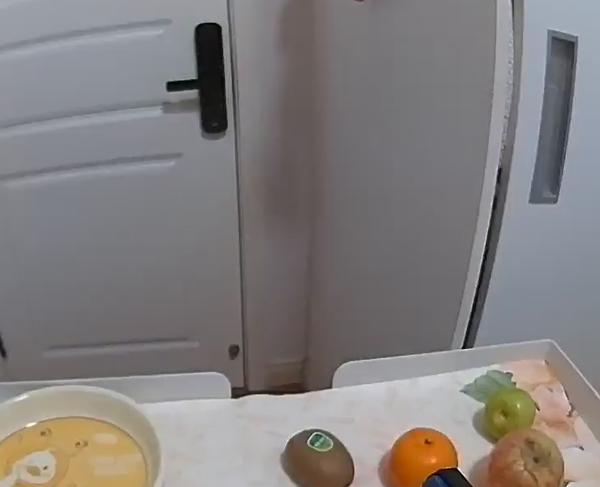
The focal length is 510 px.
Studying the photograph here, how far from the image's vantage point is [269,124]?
1.225 meters

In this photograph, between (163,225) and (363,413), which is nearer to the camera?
(363,413)

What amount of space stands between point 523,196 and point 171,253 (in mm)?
978

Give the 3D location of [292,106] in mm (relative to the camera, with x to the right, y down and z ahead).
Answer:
(-9, -334, 1219)

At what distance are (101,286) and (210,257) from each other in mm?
310

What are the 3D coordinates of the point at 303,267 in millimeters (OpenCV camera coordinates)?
(10, 66, 1410)

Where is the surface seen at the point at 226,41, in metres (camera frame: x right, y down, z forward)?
(-0.154, -0.476, 1.123)

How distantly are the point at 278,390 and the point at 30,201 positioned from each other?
93.9cm

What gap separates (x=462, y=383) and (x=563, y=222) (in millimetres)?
236

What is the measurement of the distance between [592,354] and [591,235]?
0.706 ft

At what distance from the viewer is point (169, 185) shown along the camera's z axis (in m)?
1.237

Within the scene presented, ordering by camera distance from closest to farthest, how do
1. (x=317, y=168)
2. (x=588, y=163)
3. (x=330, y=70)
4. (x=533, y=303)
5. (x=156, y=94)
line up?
(x=588, y=163) < (x=533, y=303) < (x=330, y=70) < (x=156, y=94) < (x=317, y=168)

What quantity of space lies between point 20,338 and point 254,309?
2.304ft

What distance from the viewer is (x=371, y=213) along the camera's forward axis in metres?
0.894

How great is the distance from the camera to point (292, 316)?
1.473 meters

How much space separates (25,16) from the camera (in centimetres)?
98.5

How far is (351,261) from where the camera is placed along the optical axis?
1036 millimetres

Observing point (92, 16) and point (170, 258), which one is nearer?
point (92, 16)

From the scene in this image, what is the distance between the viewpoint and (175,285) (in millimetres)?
1357

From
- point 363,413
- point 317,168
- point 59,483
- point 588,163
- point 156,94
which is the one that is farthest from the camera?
point 317,168

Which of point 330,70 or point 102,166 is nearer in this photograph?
point 330,70

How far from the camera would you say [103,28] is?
3.438ft

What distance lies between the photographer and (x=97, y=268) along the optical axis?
1.287 meters
